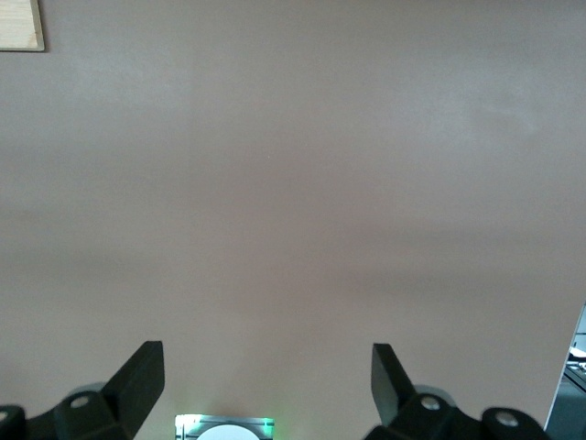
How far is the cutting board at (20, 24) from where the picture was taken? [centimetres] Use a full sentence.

The cutting board at (20, 24) lies at roughly 51.7 cm from the camera.

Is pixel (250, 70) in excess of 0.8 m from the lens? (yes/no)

no

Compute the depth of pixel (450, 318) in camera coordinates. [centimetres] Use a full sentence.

From where the picture was taken, pixel (450, 318) is about 67.6 cm away.

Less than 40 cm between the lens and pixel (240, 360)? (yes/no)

no

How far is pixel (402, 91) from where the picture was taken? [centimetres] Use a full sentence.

Pixel (402, 91) has a depth from the camera of 57.1 cm.

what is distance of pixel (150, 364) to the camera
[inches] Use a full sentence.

Relative to the camera, pixel (150, 364) sits at a depth of 5.4 in.

